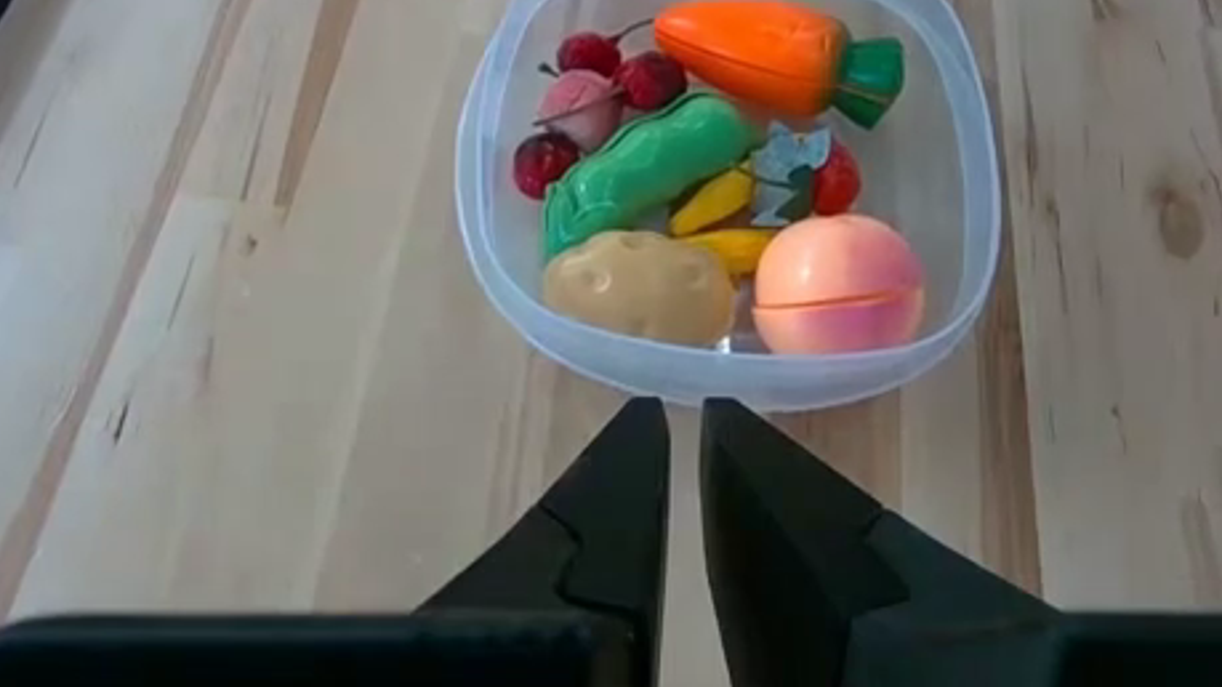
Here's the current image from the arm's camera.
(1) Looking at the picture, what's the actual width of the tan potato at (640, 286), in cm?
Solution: It's about 3.4 cm across.
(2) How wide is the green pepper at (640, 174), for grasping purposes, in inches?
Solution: Approximately 1.2 in.
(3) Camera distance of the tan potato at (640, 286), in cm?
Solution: Close to 27.2 cm.
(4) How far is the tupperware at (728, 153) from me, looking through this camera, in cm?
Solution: Approximately 29.9 cm.
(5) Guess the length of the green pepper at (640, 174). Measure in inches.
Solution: I'd say 3.2 in.
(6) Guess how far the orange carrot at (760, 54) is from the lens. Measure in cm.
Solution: The camera is 30.5 cm from the orange carrot at (760, 54).
